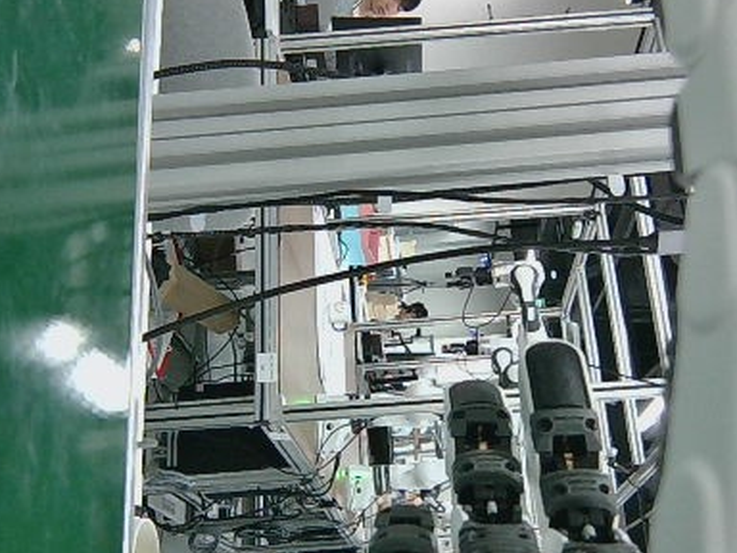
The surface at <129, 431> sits 310 mm from the camera.
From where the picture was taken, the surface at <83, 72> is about 301 mm away.
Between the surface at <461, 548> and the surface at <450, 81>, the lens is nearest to the surface at <461, 548>.
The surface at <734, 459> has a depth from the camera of 66 mm.
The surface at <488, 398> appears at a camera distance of 238 mm.
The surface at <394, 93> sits 517 mm from the camera.
